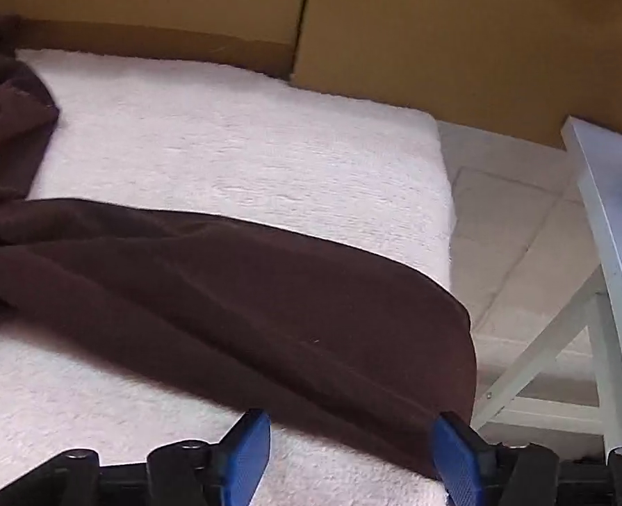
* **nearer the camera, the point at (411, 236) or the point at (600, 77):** point at (411, 236)
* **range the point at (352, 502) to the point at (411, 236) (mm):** 129
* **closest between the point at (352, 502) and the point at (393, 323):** point at (352, 502)
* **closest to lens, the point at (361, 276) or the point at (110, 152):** point at (361, 276)
